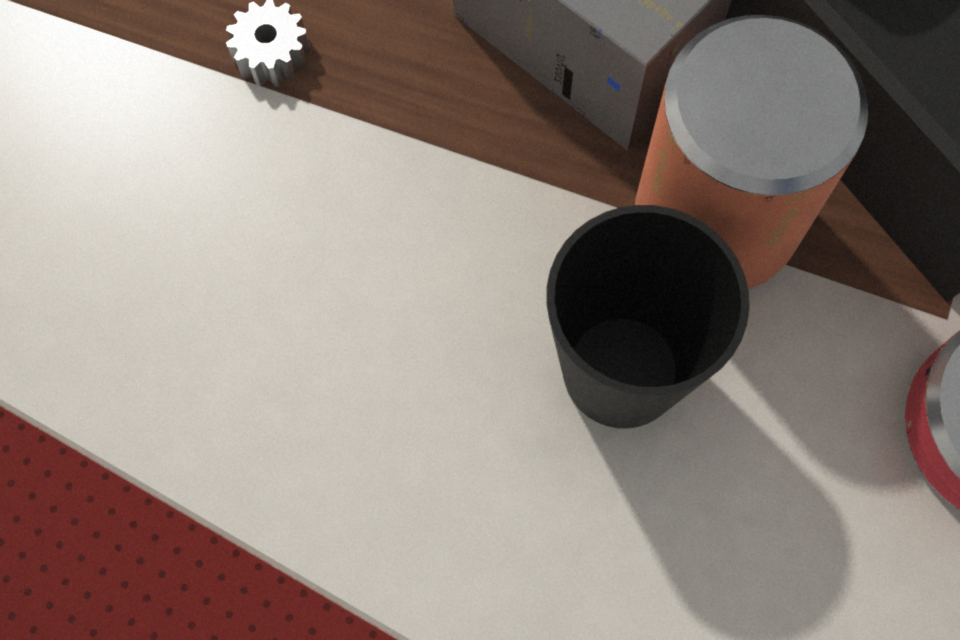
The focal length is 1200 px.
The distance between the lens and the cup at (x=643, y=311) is 51.0 centimetres.
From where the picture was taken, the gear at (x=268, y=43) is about 55.2 centimetres away.
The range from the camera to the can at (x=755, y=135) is 42.9 centimetres.
